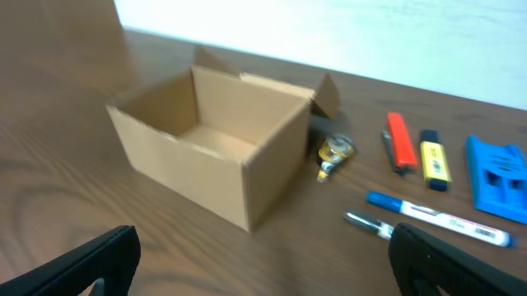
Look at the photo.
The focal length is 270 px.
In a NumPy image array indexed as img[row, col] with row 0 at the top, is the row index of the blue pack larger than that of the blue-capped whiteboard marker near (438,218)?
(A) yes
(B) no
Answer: B
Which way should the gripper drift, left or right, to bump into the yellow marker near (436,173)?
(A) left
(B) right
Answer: B
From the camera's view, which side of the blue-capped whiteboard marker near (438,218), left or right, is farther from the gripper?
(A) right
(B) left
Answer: A
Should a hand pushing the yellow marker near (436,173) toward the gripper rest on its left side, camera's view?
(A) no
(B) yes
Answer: A
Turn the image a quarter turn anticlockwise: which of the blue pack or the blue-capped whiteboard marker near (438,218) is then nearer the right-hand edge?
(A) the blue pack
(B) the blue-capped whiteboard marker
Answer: B
